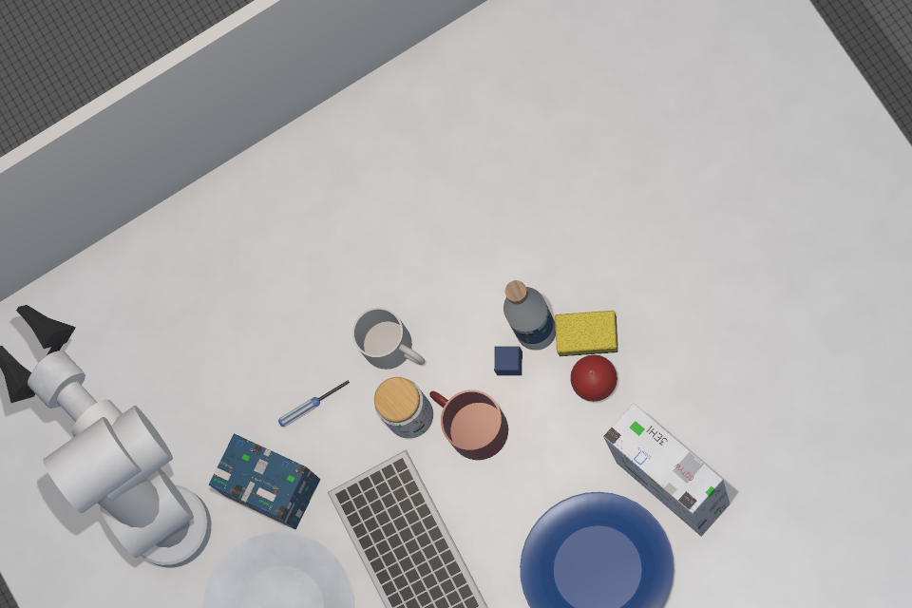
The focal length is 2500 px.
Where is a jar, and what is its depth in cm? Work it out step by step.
Location: (403, 408)
Edges: (385, 422), (422, 392)
Size in pixels = sqrt((422 - 385)**2 + (422 - 392)**2) = 48 px
Real size ~ 6.7 cm
Depth = focal length * real size / size in pixels = 2500 * 6.7 / 48 = 349.0 cm
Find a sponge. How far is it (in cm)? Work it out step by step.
Location: (586, 333)
Edges: (556, 335), (617, 331)
Size in pixels = sqrt((617 - 556)**2 + (335 - 331)**2) = 61 px
Real size ~ 8.8 cm
Depth = focal length * real size / size in pixels = 2500 * 8.8 / 61 = 360.7 cm
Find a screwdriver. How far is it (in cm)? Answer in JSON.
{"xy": [306, 407], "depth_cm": 367.2}
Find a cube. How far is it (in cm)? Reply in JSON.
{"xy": [508, 361], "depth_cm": 362.0}
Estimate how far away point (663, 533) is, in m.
3.54
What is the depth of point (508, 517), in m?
3.60
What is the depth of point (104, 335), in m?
3.76
